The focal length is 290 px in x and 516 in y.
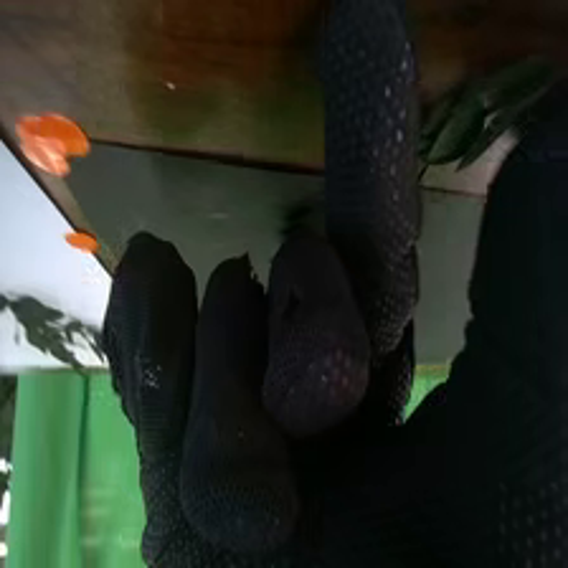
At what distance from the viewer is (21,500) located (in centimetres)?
107.6

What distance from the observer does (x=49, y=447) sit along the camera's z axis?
1128mm

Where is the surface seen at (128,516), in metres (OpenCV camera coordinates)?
(-0.642, 0.533, 1.150)

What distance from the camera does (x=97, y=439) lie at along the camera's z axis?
45.82 inches

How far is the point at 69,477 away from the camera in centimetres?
113.2

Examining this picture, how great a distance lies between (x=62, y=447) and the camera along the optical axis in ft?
3.745

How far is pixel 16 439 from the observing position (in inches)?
43.36

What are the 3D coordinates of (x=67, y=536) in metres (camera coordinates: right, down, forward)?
(-0.850, 0.555, 1.100)

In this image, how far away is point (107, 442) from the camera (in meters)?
1.171

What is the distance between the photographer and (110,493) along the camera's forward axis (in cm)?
114.8

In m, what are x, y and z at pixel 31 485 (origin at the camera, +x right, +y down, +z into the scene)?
(-0.978, 0.440, 1.091)

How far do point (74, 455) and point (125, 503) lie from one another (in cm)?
23.2

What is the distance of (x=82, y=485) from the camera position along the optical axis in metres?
1.129
